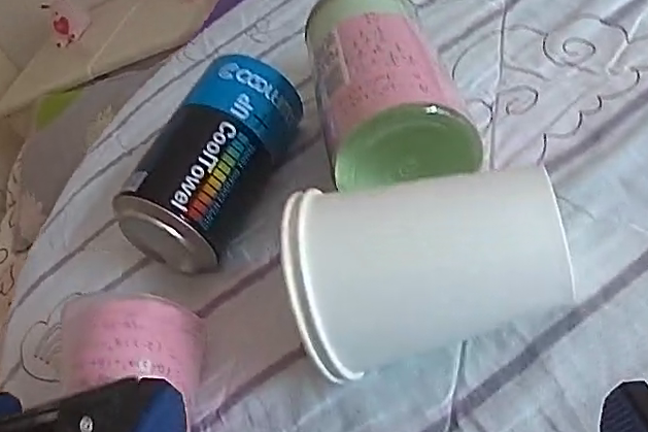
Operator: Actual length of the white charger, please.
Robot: I don't see the white charger anywhere in the frame.
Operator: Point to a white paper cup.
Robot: (427, 264)
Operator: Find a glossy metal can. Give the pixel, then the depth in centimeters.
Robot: (211, 166), 31.0 centimetres
